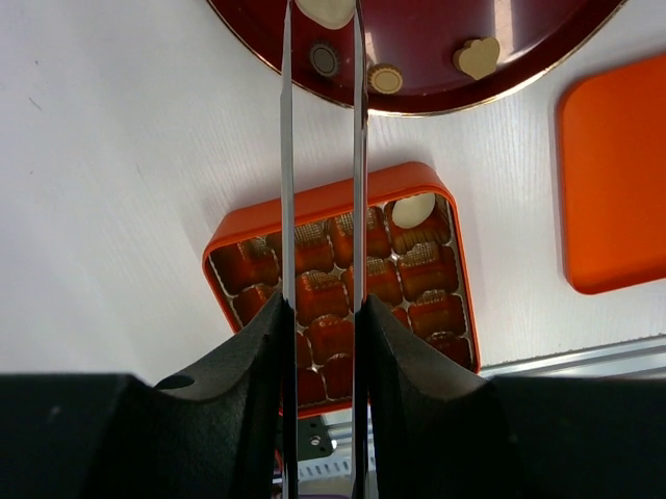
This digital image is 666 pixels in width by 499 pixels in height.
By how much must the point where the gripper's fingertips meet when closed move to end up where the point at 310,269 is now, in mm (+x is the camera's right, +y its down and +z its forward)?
(-15, -4, 164)

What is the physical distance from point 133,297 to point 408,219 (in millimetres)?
257

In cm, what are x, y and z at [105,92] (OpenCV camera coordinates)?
(-16.3, -11.5, 28.9)

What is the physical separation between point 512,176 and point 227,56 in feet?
0.752

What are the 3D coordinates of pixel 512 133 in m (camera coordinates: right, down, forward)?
(0.133, -0.088, 0.303)

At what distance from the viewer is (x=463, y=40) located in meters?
0.270

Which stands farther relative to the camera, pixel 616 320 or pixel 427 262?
pixel 616 320

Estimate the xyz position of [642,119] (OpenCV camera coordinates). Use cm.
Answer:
(22.6, -9.7, 29.6)

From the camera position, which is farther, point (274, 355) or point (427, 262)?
point (427, 262)

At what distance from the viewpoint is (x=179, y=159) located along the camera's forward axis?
0.313m

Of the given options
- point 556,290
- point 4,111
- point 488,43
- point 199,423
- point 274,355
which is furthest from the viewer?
point 556,290

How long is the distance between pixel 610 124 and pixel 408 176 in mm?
157

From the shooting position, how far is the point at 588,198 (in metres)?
0.325

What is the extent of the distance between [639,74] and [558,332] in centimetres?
22.9

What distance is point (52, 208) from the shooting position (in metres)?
0.331

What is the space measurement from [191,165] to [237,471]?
286mm

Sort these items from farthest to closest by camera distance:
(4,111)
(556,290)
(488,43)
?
(556,290) > (4,111) > (488,43)

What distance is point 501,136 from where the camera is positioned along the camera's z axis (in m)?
0.304

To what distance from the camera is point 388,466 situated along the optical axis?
0.073m

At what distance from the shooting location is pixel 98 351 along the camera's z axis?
0.404 meters

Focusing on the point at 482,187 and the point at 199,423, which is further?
the point at 482,187

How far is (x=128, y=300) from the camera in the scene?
37.5 centimetres

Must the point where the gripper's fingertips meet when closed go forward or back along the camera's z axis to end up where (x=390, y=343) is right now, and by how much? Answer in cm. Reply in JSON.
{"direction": "back", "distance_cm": 5.4}

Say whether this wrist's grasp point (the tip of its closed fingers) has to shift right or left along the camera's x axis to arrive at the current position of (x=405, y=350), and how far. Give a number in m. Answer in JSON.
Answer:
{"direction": "right", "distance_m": 0.019}

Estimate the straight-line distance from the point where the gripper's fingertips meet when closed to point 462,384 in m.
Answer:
0.083

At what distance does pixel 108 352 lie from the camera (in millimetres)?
404

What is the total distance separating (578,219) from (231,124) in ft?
0.941
